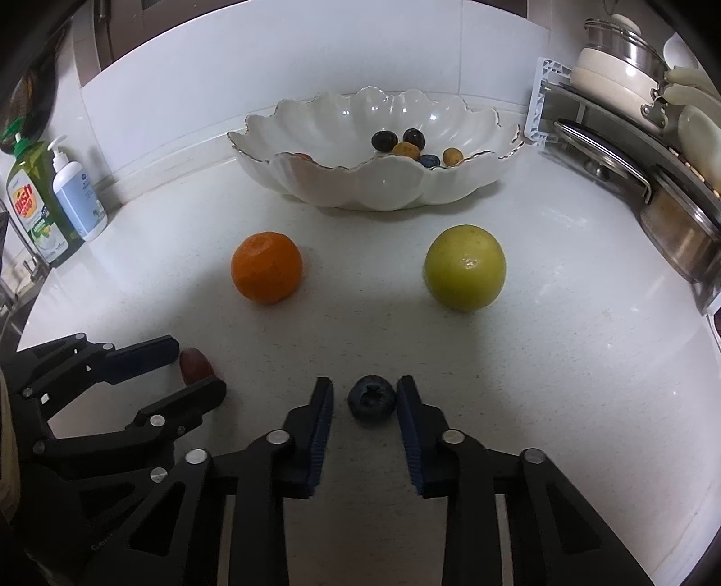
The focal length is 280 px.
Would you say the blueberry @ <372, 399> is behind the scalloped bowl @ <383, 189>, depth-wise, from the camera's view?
No.
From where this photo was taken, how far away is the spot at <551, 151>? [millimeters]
349
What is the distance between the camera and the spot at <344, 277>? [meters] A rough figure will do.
0.18
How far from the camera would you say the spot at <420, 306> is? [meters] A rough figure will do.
0.16
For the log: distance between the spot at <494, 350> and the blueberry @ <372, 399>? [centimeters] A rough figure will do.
8
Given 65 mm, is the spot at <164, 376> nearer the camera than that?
No.
